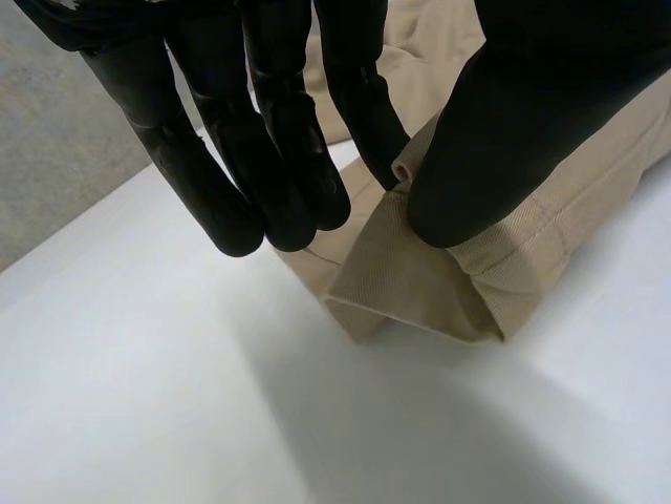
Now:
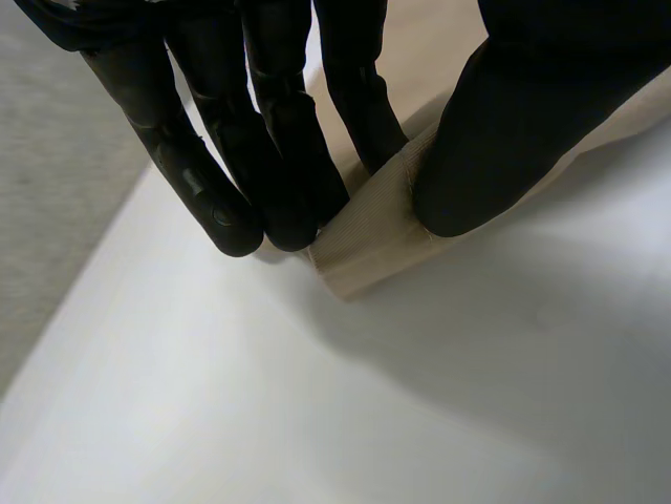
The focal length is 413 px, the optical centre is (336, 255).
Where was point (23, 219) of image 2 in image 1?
[102, 121]
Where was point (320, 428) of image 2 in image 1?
[270, 298]
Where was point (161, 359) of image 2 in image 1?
[176, 247]
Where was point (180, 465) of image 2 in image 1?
[167, 308]
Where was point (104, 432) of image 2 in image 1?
[114, 283]
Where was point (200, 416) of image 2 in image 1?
[193, 283]
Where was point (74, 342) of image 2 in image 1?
[106, 226]
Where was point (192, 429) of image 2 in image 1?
[183, 290]
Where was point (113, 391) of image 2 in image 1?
[130, 260]
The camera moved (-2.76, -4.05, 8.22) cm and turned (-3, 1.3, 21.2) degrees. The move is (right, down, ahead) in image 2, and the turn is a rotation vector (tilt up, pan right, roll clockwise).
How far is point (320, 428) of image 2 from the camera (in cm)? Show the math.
In image 1: (270, 298)
Lens distortion: small
Without the rotation = (270, 298) rotated by (3, -1.3, -21.2) degrees = (277, 299)
Disparity in y = 299 - 428 = -129 px
Pixels from centre = 299 - 255 = 44 px
Depth = (focal length * move down - pixels from centre * move ahead) / disparity = (413 * (-4.05) - 44 * 8.22) / (-129) = (-1672.65 - 361.68) / (-129) = -2034.33 / (-129) = 15.8 cm
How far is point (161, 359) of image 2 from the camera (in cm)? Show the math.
In image 1: (176, 247)
Lens distortion: small
Without the rotation = (176, 247) rotated by (3, -1.3, -21.2) degrees = (170, 286)
Disparity in y = 286 - 359 = -73 px
Pixels from centre = 286 - 255 = 31 px
Depth = (focal length * move down - pixels from centre * move ahead) / disparity = (413 * (-4.05) - 31 * 8.22) / (-73) = (-1672.65 - 254.82) / (-73) = -1927.47 / (-73) = 26.4 cm
